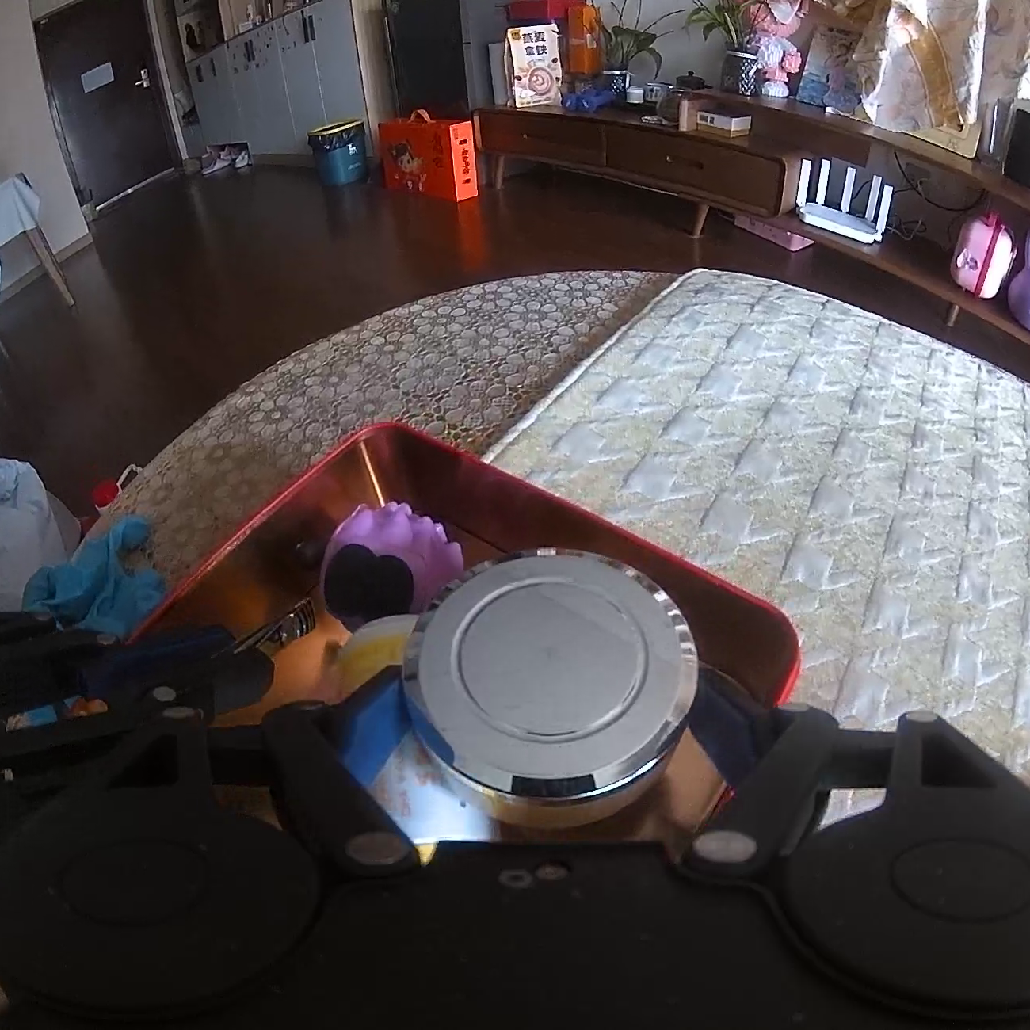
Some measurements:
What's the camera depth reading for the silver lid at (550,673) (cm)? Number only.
11.0
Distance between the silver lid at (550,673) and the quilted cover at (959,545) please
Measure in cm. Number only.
25.5
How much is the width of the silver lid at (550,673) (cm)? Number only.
5.7
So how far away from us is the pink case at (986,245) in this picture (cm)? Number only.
98.5
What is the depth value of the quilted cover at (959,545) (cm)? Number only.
25.3
